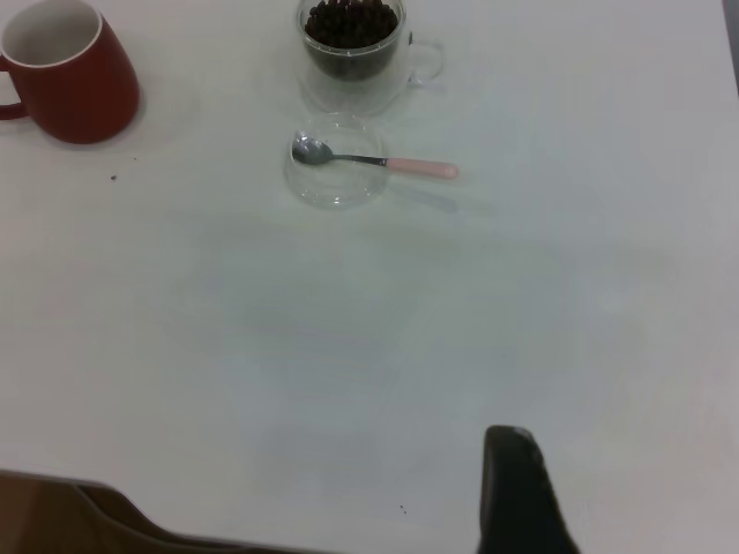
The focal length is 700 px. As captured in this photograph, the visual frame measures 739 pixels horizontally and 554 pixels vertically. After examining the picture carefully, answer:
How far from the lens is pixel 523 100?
0.600m

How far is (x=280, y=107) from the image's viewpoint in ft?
1.980

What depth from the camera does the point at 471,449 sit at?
1.517 feet

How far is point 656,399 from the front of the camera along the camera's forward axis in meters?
0.476

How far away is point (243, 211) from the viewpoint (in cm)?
55.4

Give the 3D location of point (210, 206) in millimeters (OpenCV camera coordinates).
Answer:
(-121, -61, 558)

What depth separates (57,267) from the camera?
0.535 m

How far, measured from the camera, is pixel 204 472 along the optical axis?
1.507 ft

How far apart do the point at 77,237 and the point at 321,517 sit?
0.286 meters

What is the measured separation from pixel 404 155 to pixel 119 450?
1.022 feet

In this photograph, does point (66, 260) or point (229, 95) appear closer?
point (66, 260)

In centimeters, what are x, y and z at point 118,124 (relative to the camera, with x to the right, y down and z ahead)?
(-20.2, -13.2, 58.4)

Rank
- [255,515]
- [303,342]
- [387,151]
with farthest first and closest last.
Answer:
[387,151]
[303,342]
[255,515]

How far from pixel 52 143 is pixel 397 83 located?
29.5 centimetres

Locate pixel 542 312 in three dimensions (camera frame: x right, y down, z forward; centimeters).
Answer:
(12.9, 2.1, 50.8)

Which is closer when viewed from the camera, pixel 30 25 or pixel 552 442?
pixel 552 442

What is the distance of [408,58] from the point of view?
627 millimetres

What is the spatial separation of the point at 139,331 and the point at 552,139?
1.180 feet

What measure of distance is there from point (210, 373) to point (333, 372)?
0.086m

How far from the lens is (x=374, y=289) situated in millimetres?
520

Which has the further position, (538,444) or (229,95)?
(229,95)

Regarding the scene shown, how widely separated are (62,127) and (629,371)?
0.468 m

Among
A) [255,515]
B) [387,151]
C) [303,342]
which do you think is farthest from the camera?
[387,151]
